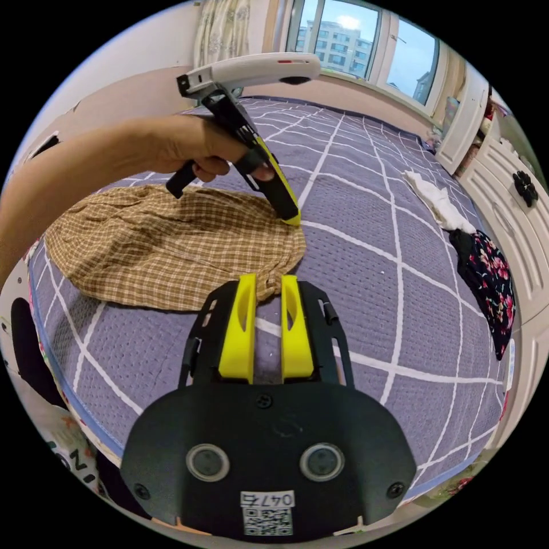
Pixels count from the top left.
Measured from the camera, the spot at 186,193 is 22.1cm away.
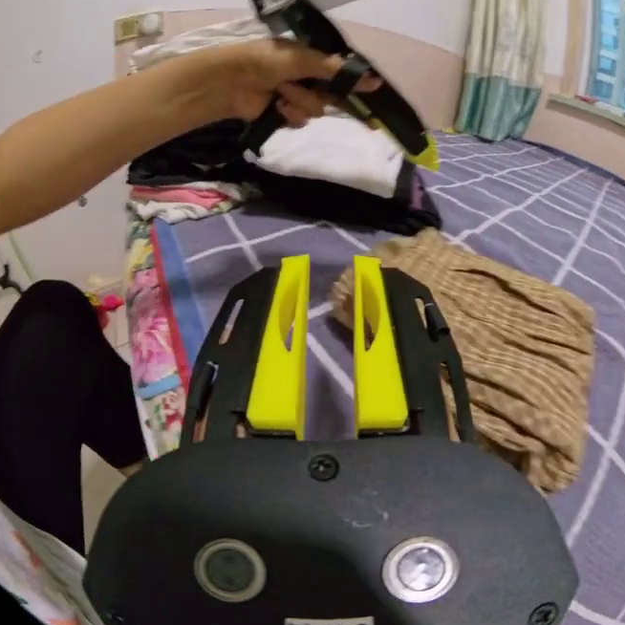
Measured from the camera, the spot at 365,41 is 89.2cm away.
